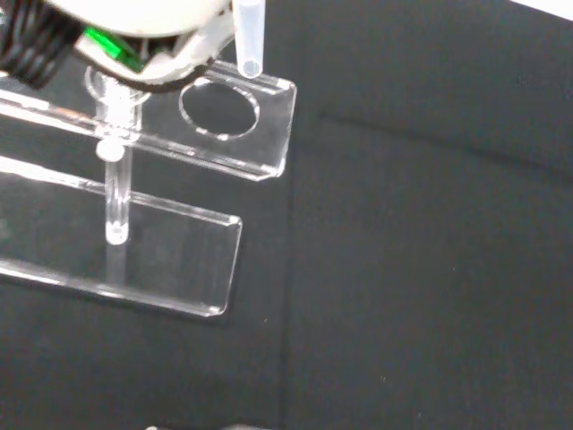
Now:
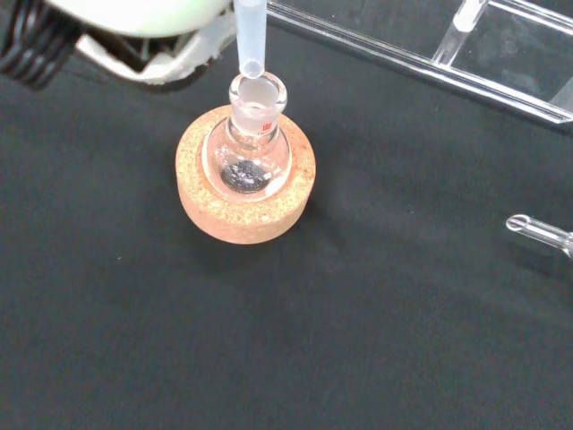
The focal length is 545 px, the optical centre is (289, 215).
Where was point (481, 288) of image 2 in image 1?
out of view
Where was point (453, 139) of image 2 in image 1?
[101, 355]
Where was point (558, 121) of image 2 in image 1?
[205, 314]
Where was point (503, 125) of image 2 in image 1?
[153, 330]
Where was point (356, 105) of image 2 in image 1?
[3, 337]
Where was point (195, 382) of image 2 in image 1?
out of view
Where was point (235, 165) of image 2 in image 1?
out of view
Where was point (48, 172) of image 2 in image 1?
out of view
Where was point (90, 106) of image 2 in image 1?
out of view
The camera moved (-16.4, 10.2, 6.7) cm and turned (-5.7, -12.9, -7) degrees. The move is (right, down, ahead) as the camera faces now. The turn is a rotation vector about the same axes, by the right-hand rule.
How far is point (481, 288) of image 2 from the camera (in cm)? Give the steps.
Match in image 1: out of view, so can't triangulate
Estimated depth ≈ 32.9 cm
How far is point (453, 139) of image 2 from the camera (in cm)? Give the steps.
Match in image 1: (101, 355)
Lens distortion: small
Corrected for the turn = (101, 355) rotated by (5.7, 12.9, 7) degrees = (221, 278)
Parallax in x = 221 - 453 = -232 px
Pixels from centre = 221 - 289 = -68 px
Depth = (focal length · move right - pixels from centre · move ahead) / parallax = (545 · (-16.4) - (-68) · 6.7) / (-232) = (-8938 - (-455.6)) / (-232) = -8482.4 / (-232) = 36.6 cm
